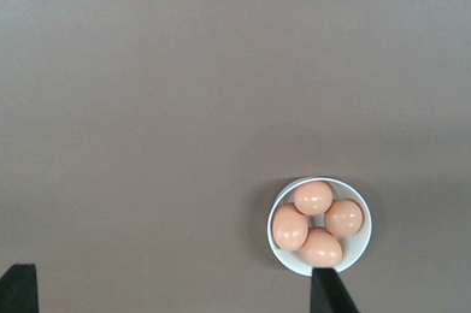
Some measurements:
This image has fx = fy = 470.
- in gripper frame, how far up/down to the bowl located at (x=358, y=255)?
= down 15.1 cm
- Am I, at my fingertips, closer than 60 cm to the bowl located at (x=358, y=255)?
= yep
